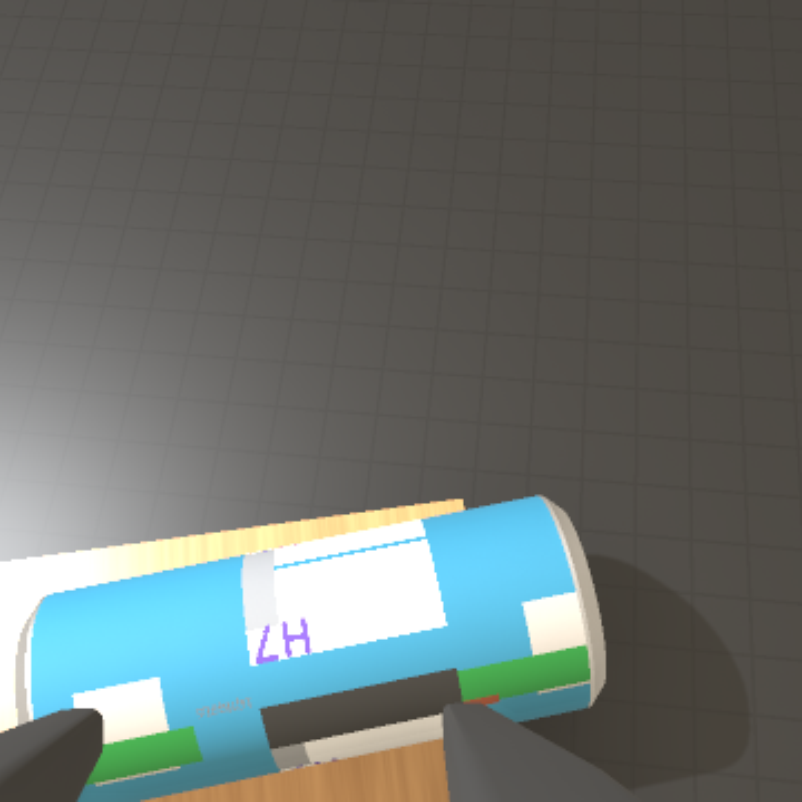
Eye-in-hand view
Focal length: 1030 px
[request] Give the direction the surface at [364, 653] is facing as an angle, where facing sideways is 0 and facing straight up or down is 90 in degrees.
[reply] 70
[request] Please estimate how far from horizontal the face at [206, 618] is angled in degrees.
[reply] 13
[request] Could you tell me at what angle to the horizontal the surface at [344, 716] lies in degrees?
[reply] 50
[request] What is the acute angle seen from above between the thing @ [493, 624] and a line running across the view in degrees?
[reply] 11
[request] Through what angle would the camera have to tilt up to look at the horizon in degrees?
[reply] 64
